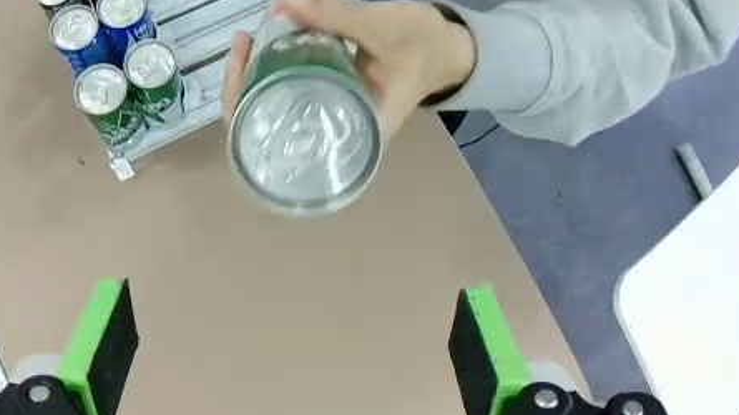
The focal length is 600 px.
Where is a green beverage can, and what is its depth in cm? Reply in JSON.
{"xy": [102, 90], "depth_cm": 55.6}
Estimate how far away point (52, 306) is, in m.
0.624
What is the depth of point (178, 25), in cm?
73.1
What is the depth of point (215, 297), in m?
0.639
